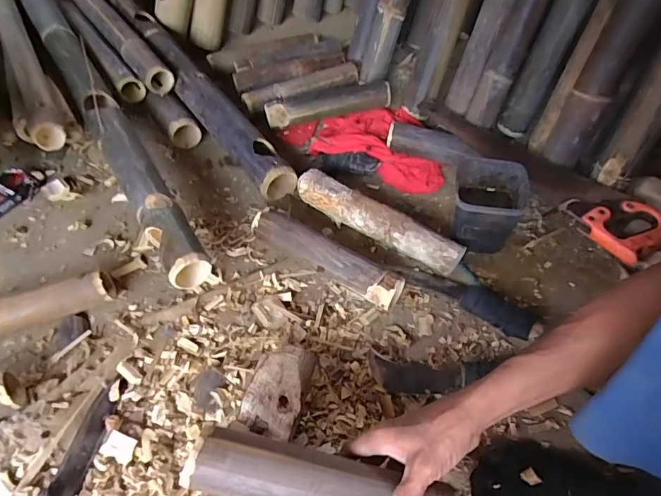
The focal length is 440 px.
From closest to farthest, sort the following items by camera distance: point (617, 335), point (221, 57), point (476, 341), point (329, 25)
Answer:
point (617, 335)
point (476, 341)
point (221, 57)
point (329, 25)

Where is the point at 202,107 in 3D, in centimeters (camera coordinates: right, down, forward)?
(-24.2, -26.9, 88.6)

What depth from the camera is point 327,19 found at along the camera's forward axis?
1283 mm

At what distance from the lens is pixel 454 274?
27.44 inches

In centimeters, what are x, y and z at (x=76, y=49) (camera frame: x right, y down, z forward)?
(-50.5, -39.7, 95.2)

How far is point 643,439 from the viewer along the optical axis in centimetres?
31.5

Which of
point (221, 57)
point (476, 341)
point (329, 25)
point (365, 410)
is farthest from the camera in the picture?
point (329, 25)

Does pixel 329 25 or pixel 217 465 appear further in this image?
pixel 329 25

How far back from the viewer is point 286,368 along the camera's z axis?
54.2 cm

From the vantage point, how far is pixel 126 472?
532 millimetres

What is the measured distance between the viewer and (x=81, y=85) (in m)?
0.849

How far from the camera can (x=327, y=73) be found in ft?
3.202

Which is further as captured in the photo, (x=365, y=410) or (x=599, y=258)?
(x=599, y=258)

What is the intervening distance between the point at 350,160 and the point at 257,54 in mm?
392

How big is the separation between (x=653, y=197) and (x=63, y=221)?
1.041 meters

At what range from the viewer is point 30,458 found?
547mm

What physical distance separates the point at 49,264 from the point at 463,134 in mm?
750

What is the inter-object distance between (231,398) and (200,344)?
0.103m

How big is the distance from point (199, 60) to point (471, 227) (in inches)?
30.55

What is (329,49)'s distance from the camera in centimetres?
107.0

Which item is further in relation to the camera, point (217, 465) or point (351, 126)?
point (351, 126)

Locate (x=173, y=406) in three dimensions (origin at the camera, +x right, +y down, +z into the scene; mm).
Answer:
(-197, 203, 570)

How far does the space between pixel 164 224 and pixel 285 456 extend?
1.288 ft
